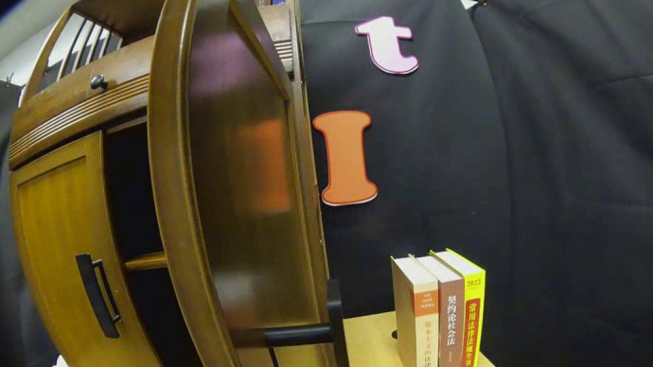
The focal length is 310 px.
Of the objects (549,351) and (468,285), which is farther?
(549,351)

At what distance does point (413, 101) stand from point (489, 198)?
17.77 inches

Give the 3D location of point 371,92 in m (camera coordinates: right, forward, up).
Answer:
(0.139, 0.954, 0.346)

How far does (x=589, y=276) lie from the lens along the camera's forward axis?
0.599m

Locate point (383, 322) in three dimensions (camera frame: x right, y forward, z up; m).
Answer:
(0.170, 0.803, -0.464)

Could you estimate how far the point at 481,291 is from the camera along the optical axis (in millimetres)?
418

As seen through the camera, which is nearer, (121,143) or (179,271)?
(179,271)

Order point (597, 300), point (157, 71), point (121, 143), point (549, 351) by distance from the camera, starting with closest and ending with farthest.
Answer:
point (157, 71)
point (121, 143)
point (597, 300)
point (549, 351)

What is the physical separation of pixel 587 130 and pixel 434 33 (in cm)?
68.2

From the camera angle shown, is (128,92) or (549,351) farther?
(549,351)

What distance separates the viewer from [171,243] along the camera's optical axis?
10.6cm

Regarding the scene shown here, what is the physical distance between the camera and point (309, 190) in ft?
1.229

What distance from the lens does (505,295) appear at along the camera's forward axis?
904mm

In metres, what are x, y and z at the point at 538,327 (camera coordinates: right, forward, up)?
(0.742, 0.750, -0.526)

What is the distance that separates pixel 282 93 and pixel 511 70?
1000mm

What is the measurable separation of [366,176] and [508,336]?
882 mm

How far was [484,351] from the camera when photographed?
0.886 m

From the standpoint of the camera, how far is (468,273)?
420mm

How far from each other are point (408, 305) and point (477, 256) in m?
0.590

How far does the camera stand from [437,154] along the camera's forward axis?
3.110 ft

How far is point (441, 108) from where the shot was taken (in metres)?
0.964

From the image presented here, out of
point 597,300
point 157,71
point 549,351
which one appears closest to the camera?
point 157,71

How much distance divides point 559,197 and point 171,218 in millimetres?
1005
